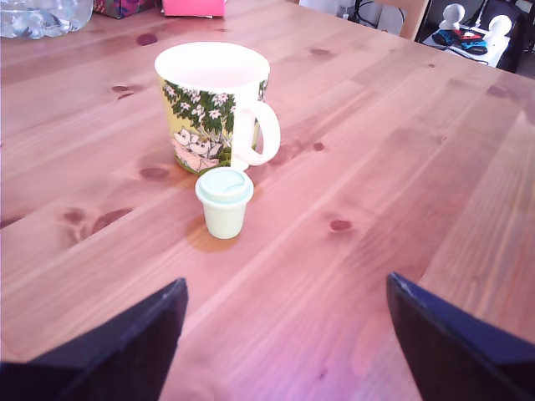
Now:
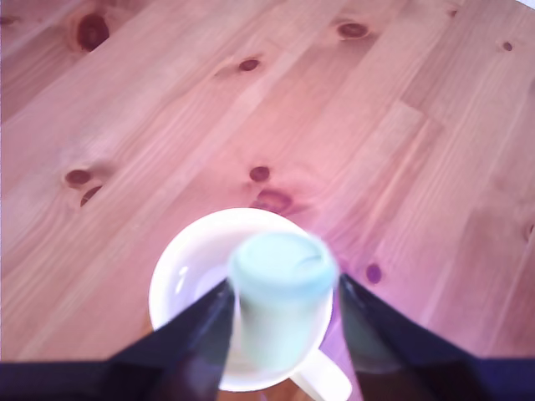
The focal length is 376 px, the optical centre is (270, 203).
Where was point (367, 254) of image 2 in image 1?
[314, 138]
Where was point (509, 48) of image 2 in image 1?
[432, 66]
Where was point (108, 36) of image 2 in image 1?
[157, 42]
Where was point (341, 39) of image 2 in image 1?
[311, 54]
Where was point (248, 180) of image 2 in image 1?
hidden
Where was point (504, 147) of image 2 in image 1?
[425, 103]
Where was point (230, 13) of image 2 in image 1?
[238, 40]
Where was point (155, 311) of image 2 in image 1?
[157, 65]
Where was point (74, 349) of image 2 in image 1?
[94, 154]
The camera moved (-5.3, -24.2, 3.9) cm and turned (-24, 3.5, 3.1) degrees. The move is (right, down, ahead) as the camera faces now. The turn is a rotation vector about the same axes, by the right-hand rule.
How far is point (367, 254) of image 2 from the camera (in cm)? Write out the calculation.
Same point in image 1: (314, 138)
Lens distortion: small
Corrected for the turn = (314, 138) rotated by (24, -3.5, -3.1) degrees = (287, -50)
Parallax in y = -50 - 254 = -304 px
Pixels from centre = -50 - 203 = -253 px
Depth = (focal length * move down - pixels from centre * move ahead) / parallax = (376 * (-24.2) - (-253) * 3.9) / (-304) = (-9099.2 - (-986.7)) / (-304) = -8112.5 / (-304) = 26.7 cm
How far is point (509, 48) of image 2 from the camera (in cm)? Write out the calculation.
Same point in image 1: (432, 66)
Lens distortion: small
Corrected for the turn = (432, 66) rotated by (24, -3.5, -3.1) degrees = (435, -164)
Parallax in y = -164 - 48 = -212 px
Pixels from centre = -164 - 203 = -367 px
Depth = (focal length * move down - pixels from centre * move ahead) / parallax = (376 * (-24.2) - (-367) * 3.9) / (-212) = (-9099.2 - (-1431.3)) / (-212) = -7667.9 / (-212) = 36.2 cm
